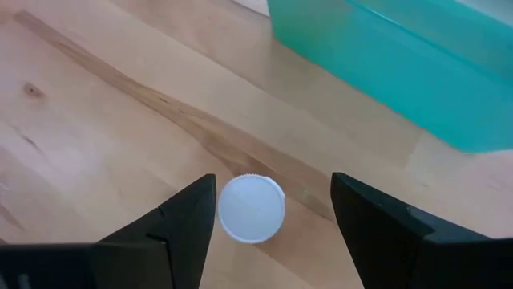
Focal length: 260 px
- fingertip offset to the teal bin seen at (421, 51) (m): right by 0.065 / up by 0.053 / forward by 0.028
